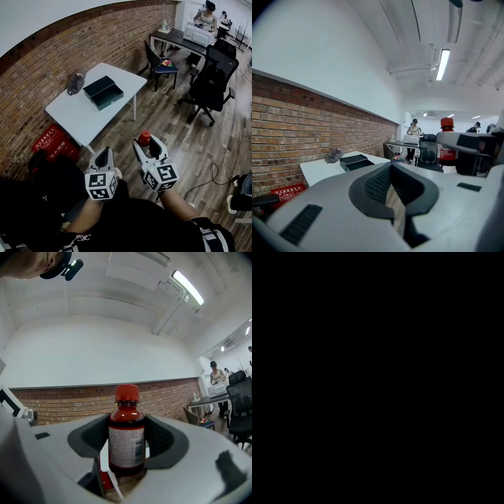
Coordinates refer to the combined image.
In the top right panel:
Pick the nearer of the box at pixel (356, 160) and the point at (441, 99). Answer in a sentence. Out of the box at pixel (356, 160) and the point at (441, 99), closest to the camera is the box at pixel (356, 160).
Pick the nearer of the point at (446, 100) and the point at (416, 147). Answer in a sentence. Out of the point at (446, 100) and the point at (416, 147), closest to the camera is the point at (416, 147).
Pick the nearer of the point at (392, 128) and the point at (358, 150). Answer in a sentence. Out of the point at (392, 128) and the point at (358, 150), closest to the camera is the point at (358, 150).
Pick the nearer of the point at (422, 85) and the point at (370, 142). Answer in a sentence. Out of the point at (422, 85) and the point at (370, 142), closest to the camera is the point at (370, 142).
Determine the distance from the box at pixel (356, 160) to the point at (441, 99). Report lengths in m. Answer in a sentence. A string stretched from the box at pixel (356, 160) to the point at (441, 99) would measure 3.71 m.
